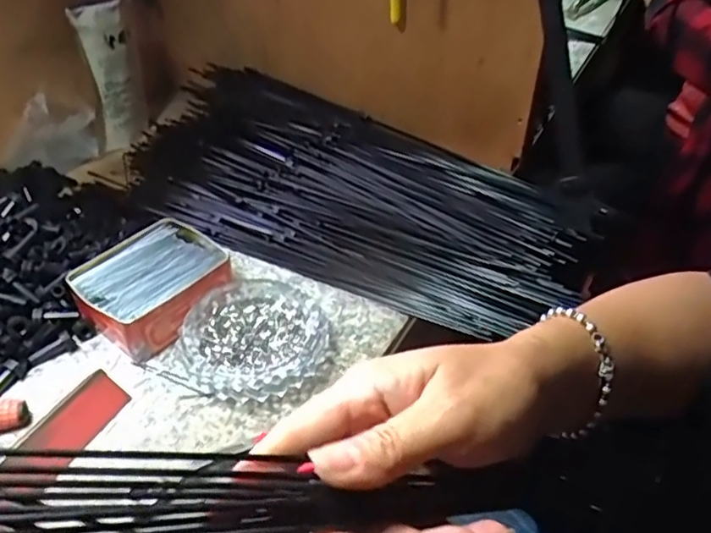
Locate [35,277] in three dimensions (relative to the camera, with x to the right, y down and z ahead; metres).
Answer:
(-0.297, 0.011, 0.562)

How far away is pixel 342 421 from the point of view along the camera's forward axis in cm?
23.0

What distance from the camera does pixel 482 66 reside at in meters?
0.74

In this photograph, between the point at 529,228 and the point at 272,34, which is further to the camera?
the point at 272,34

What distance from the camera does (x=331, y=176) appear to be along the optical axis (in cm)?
73.8

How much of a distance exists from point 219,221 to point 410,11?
355mm

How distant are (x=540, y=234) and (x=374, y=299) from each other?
20.2 centimetres

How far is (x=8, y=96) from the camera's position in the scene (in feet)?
2.52

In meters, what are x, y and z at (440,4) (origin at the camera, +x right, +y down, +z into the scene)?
(0.099, -0.305, 0.706)

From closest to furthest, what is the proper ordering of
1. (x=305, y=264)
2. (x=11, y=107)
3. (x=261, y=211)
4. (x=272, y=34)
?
1. (x=305, y=264)
2. (x=261, y=211)
3. (x=11, y=107)
4. (x=272, y=34)

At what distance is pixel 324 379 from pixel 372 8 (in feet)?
1.63

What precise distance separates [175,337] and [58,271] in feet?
0.47

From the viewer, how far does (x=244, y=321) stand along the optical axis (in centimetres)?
54.9

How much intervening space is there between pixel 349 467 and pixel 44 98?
76.1 centimetres

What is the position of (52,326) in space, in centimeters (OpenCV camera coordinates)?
(-26.8, 5.3, 53.7)

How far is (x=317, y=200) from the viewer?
70.7cm

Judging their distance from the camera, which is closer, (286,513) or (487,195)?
(286,513)

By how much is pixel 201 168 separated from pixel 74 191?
0.17 meters

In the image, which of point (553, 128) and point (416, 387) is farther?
point (553, 128)

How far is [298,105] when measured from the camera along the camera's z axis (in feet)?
2.75

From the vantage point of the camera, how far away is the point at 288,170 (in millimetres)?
755

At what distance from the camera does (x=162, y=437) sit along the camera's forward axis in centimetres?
47.3

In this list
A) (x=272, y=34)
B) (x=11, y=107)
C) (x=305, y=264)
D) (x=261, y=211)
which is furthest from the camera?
(x=272, y=34)
